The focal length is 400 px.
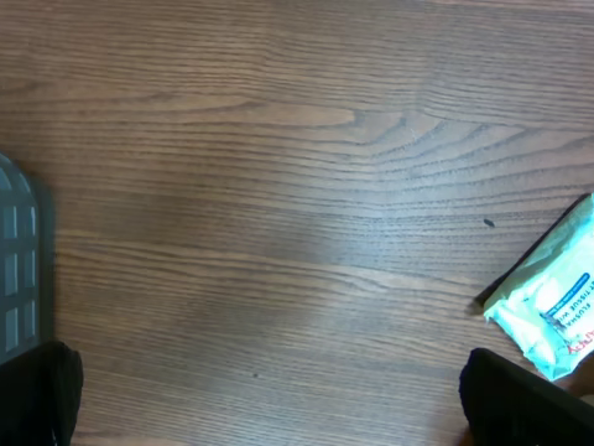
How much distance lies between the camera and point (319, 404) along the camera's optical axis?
1.064 ft

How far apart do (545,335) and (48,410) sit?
0.32 m

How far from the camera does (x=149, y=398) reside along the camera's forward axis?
1.066ft

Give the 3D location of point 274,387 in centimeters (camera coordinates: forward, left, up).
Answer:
(32.4, 1.9, -13.3)

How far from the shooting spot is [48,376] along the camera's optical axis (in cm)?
8.2

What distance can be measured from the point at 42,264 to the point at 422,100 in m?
0.33

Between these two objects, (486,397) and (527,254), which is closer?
(486,397)

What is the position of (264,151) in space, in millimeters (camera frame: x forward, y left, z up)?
(320, 27, 57)

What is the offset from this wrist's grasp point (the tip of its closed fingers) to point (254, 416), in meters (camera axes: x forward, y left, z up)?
(0.230, 0.027, -0.124)

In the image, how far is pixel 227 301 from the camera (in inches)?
12.71

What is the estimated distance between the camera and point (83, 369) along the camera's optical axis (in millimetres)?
319

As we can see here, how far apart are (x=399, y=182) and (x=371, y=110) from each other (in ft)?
0.20

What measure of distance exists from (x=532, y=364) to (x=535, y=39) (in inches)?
9.88

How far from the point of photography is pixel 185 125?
320 millimetres

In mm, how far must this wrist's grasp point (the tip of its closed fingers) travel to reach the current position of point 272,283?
228

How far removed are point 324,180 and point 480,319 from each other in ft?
0.53

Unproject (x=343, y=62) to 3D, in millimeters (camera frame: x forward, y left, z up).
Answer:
(319, -36, 126)

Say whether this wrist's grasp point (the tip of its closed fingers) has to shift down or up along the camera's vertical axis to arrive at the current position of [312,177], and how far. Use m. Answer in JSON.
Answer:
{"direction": "up", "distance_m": 0.070}

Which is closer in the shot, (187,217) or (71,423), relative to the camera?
(71,423)

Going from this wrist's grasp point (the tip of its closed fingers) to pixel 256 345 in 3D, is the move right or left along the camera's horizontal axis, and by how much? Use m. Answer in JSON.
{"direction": "left", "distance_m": 0.025}

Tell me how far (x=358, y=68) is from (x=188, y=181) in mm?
161

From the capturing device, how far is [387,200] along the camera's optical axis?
1.053ft

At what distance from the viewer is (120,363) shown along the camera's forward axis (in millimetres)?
324

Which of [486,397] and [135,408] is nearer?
[486,397]

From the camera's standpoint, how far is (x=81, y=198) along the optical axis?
0.32 metres
